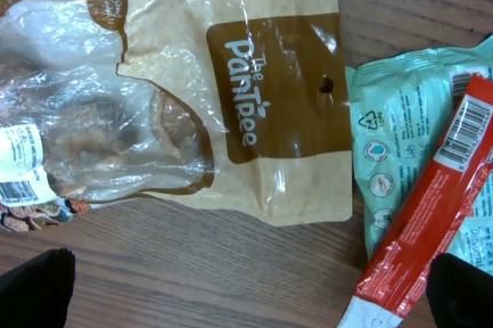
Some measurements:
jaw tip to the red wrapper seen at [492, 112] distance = 13.4 centimeters
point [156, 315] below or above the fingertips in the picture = below
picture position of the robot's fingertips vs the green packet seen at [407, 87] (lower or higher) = lower
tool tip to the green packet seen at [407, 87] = 12.3 centimeters
